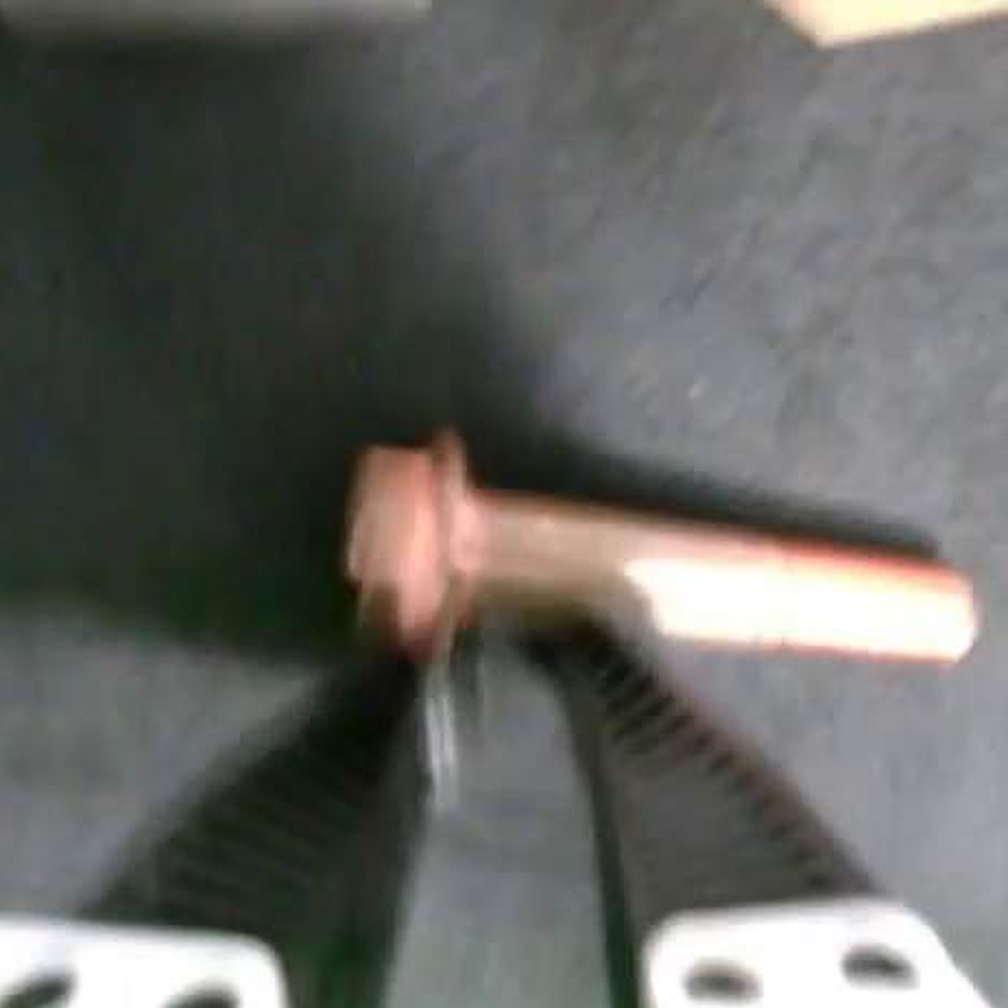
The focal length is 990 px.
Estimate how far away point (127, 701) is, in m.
0.105
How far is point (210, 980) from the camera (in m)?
0.070
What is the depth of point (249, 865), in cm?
8.1
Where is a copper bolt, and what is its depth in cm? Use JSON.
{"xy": [446, 546], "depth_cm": 9.6}
